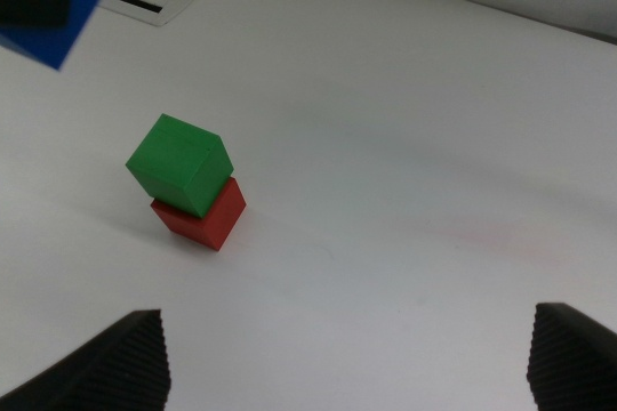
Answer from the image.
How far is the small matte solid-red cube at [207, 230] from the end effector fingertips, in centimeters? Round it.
32

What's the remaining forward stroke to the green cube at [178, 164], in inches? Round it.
10

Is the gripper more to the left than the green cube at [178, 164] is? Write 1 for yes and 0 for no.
0

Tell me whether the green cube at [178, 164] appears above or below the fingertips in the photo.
above

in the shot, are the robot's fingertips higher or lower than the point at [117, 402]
higher

